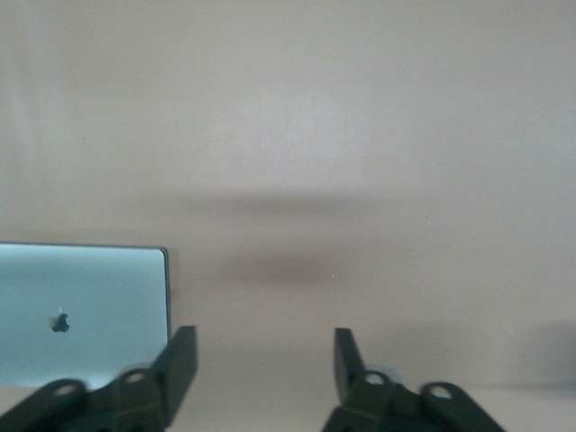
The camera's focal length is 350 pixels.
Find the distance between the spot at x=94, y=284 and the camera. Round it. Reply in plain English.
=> The distance from the camera to the spot at x=94, y=284 comes out to 19 inches.
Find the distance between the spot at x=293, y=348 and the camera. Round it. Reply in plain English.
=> The distance from the camera to the spot at x=293, y=348 comes out to 20 inches.
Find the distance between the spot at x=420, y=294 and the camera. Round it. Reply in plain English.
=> The distance from the camera to the spot at x=420, y=294 comes out to 19 inches.
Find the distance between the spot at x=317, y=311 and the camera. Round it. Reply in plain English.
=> The distance from the camera to the spot at x=317, y=311 comes out to 19 inches.
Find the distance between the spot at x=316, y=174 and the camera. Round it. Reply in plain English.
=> The distance from the camera to the spot at x=316, y=174 comes out to 18 inches.
